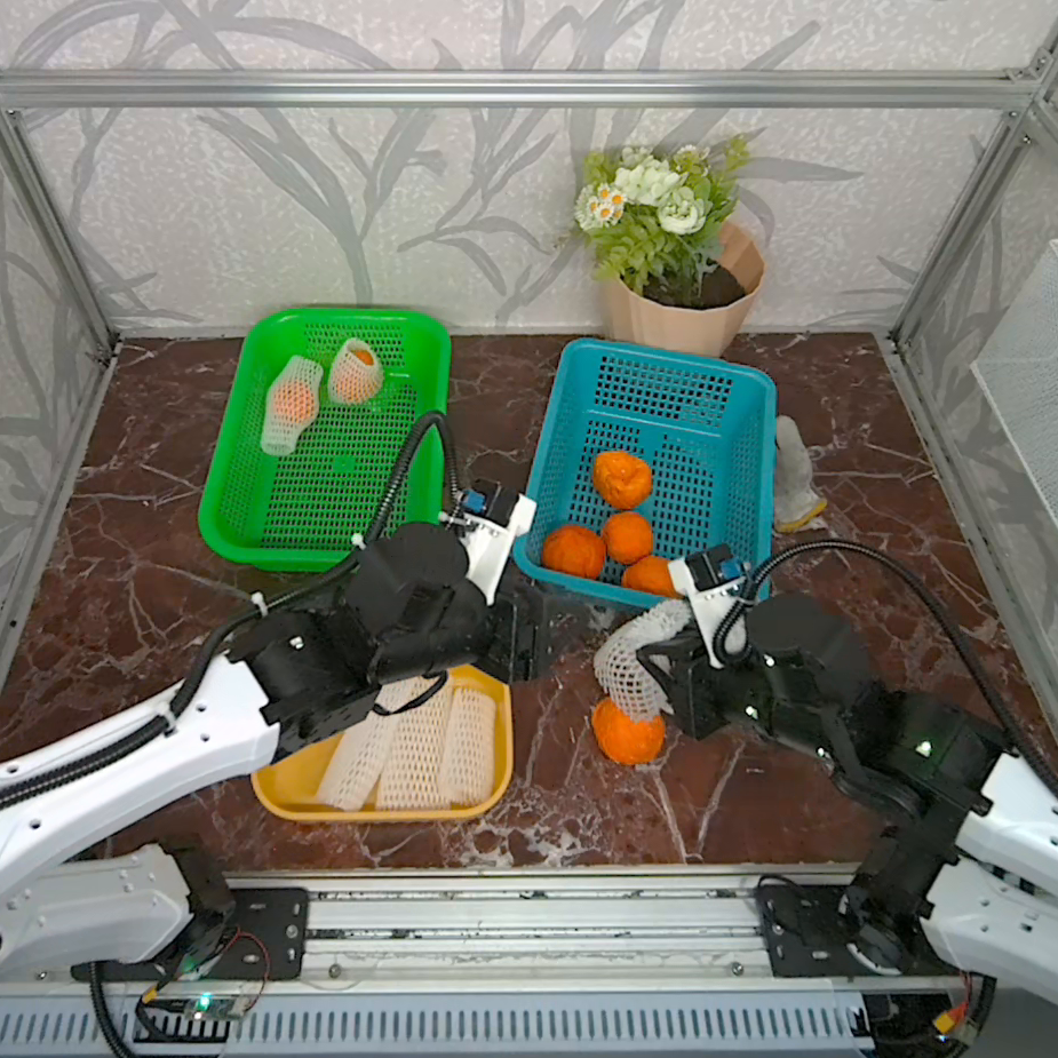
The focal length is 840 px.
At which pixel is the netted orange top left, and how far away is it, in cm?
(294, 392), 106.9 cm
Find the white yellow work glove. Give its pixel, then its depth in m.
(801, 502), 1.040 m
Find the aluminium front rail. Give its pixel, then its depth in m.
(358, 935), 0.761 m
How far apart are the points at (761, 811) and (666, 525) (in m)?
0.323
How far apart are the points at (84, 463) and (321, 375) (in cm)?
32.6
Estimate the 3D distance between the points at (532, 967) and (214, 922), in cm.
28.1
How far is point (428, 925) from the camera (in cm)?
76.3
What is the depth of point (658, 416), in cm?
110.6
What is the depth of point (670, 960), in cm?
74.1
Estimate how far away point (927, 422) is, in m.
1.172
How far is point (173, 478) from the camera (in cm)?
107.2
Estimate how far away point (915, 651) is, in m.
0.927
